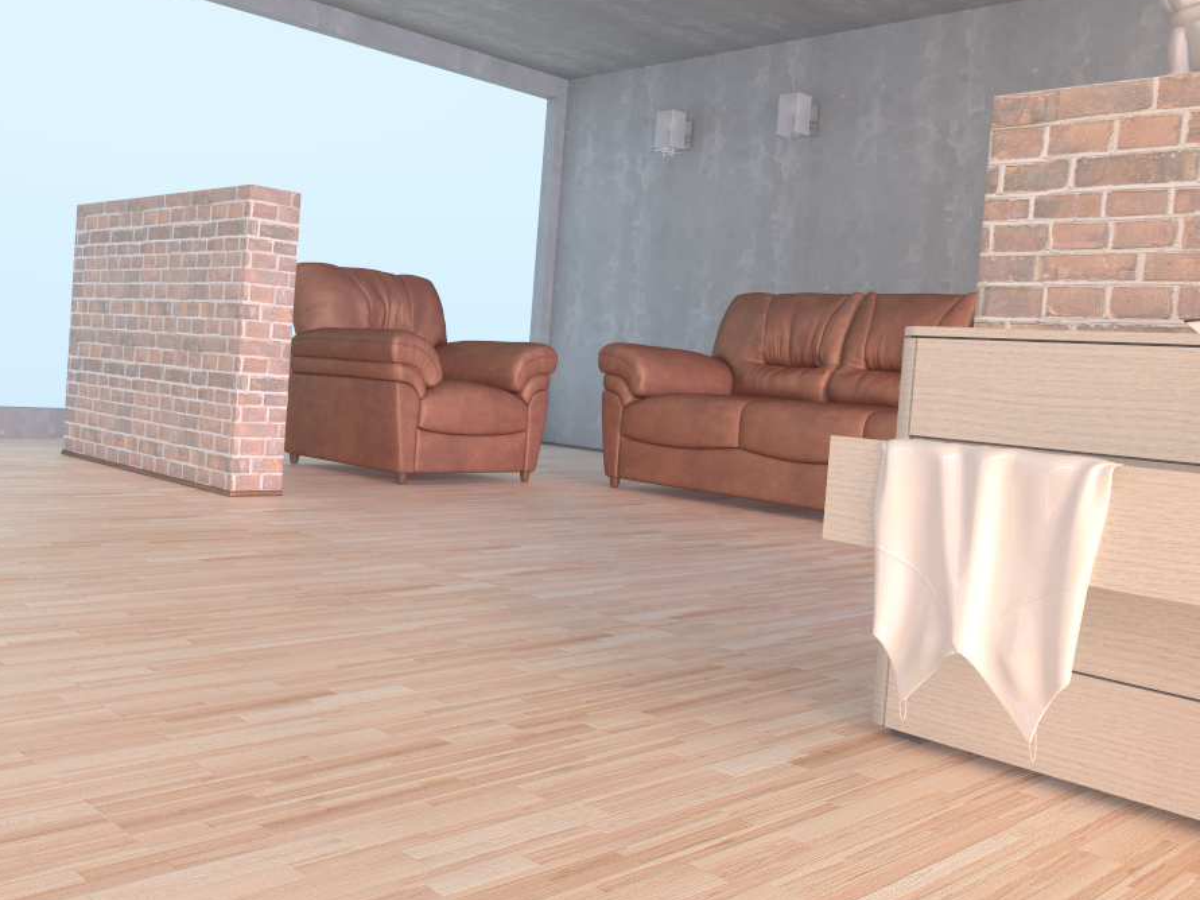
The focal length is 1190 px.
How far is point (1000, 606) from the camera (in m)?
1.409
